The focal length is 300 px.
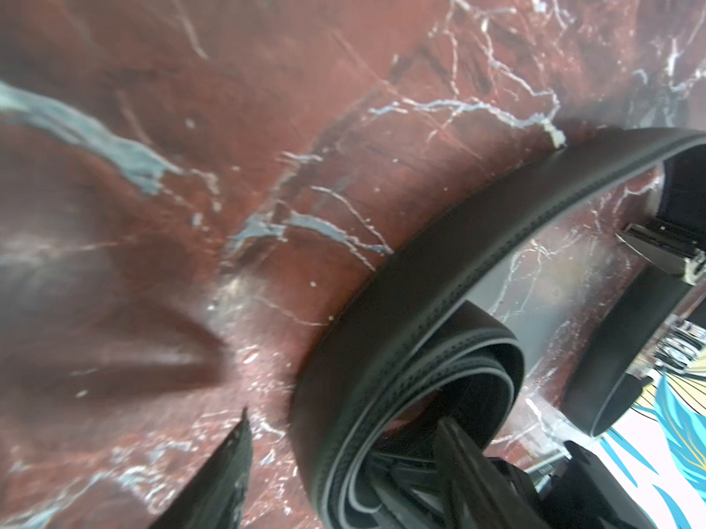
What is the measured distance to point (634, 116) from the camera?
161 mm

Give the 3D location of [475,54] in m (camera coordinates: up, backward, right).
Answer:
(0.064, -0.097, 0.040)

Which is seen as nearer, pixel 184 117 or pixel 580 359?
pixel 184 117

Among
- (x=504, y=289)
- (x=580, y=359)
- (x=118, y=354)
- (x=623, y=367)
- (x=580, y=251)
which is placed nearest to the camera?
(x=118, y=354)

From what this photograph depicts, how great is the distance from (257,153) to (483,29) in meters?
0.08

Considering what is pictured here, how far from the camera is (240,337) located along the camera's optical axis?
99mm

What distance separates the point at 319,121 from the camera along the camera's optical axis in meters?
0.08

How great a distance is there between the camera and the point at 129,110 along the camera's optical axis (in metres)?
0.06

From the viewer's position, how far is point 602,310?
28.0 cm

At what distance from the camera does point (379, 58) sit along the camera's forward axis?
0.08m

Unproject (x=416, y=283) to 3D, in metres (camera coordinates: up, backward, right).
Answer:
(-0.006, -0.103, 0.022)

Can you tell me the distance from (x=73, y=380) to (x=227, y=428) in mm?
54

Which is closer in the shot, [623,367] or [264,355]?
[264,355]

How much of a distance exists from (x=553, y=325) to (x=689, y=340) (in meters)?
0.44

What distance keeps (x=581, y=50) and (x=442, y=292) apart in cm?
11.0

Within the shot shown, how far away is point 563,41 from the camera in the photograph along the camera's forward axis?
0.371 ft

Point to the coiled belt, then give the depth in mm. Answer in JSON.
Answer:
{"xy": [380, 329], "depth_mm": 101}

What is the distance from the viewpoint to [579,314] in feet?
0.83
